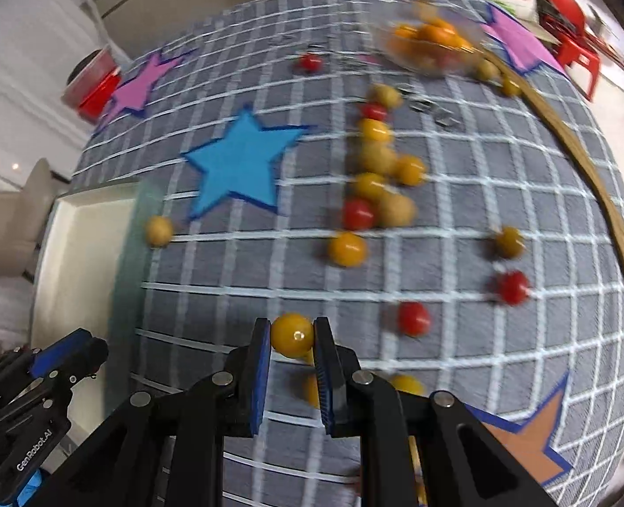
depth from camera for pixel x=93, y=400
In centimeters, please. 18.4
If you stretched a string from pixel x=445, y=218 straight to pixel x=174, y=251, how long would it be? In centimeters, please. 21.5
what depth is pixel x=314, y=181 at
In centimeters, please. 20.0
Can you tell how far pixel x=243, y=78 is from the camera? In centimeters, please. 25.9
Tell me which of pixel x=174, y=251 and pixel x=369, y=353 is more distant from the lens. pixel x=174, y=251
I need the actual distance from pixel x=93, y=400 to pixel x=369, y=353, not the on-screen one. In centimeters, please. 28.3
If I drew a straight line from pixel x=142, y=90 to pixel x=243, y=78, how long would it be? In centimeters, please. 21.8
Pixel x=142, y=90 vs pixel x=445, y=218, which is nearer the lens? pixel x=445, y=218
